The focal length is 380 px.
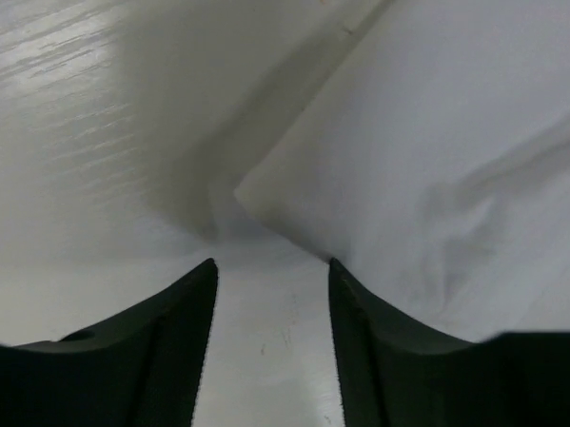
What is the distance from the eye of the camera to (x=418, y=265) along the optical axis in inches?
7.23

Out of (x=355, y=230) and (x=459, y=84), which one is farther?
(x=355, y=230)

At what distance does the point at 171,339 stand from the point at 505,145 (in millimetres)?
145

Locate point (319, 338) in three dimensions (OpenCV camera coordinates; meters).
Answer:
(0.019, 0.069, 0.204)

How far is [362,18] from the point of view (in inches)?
4.55

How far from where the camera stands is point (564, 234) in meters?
0.187

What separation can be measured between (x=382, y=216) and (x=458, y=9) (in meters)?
0.080

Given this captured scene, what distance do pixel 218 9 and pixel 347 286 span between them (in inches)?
3.45

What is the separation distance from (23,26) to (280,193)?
0.302ft

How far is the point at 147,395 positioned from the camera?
0.078 m

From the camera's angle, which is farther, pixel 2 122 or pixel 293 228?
pixel 293 228

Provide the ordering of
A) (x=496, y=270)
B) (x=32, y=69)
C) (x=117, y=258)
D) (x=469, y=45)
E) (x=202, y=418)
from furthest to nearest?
(x=202, y=418)
(x=496, y=270)
(x=117, y=258)
(x=469, y=45)
(x=32, y=69)

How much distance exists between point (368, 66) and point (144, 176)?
0.279 feet

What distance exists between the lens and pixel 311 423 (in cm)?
26.1

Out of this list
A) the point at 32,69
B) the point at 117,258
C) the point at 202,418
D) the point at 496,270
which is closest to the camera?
the point at 32,69

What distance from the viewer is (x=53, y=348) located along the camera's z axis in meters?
0.060

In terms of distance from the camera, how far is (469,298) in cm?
20.5

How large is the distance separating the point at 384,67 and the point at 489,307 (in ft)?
0.534

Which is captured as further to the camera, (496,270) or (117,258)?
(496,270)

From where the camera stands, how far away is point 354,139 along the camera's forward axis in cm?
13.9

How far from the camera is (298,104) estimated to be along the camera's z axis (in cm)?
12.7

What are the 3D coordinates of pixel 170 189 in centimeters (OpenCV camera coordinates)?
(-4.1, -0.9, 13.6)

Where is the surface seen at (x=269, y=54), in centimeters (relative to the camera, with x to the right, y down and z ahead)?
(-0.5, -4.9, 11.6)
